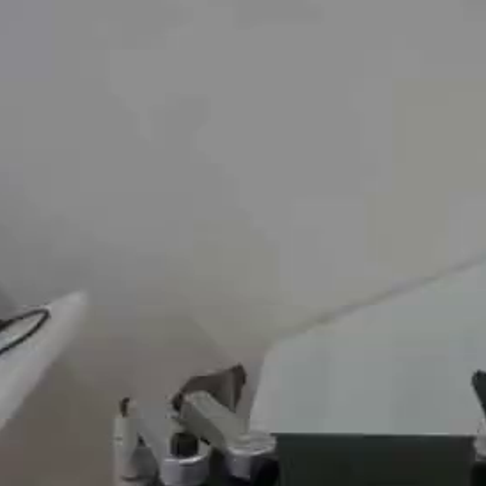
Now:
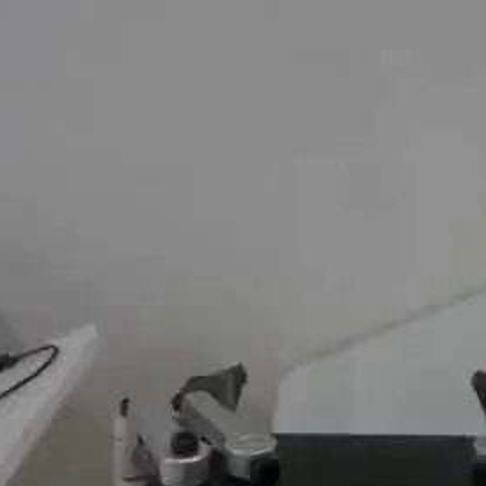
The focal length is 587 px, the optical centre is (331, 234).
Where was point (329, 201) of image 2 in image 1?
[316, 177]
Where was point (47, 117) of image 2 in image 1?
[41, 88]
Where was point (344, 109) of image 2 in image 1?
[332, 86]
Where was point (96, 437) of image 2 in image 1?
[87, 402]
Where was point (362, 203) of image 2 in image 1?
[348, 179]
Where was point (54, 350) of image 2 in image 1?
[44, 314]
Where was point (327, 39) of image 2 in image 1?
[316, 17]
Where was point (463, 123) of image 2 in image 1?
[448, 103]
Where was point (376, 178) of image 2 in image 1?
[363, 155]
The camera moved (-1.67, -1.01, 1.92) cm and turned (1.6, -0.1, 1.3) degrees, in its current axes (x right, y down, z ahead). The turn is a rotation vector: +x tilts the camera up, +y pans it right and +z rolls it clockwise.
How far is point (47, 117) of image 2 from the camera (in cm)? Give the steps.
Match in image 1: (41, 88)
Lens distortion: small
With the camera's turn undone = (41, 88) rotated by (-1.6, 0.1, -1.3) degrees = (41, 112)
Shift in x = 41 − 47 = -6 px, too small to triangulate
Depth by eye ≈ 69.4 cm
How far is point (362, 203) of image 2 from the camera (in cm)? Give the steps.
Match in image 1: (348, 179)
Lens distortion: small
With the camera's turn undone = (348, 179) rotated by (-1.6, 0.1, -1.3) degrees = (348, 195)
Shift in x = 348 − 362 = -14 px
Pixels from centre = 348 − 331 = 17 px
Depth = (focal length × move right − pixels from centre × move ahead) ÷ shift = (587 × (-1.67) − 17 × 1.92) ÷ (-14) = (-980.29 − 32.64) ÷ (-14) = -1012.93 ÷ (-14) = 72.4 cm
